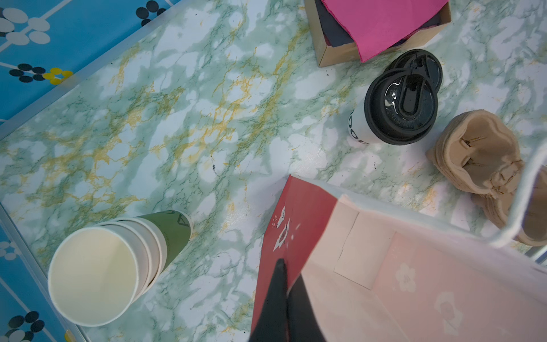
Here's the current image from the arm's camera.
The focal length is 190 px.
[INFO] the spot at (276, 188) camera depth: 34 cm
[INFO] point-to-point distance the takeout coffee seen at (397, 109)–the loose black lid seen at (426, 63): 15 cm
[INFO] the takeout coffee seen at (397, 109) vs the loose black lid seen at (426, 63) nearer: the takeout coffee
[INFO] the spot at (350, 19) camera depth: 29 cm
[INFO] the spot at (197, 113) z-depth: 34 cm
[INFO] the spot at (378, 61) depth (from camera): 35 cm
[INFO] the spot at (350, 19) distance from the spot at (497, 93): 31 cm
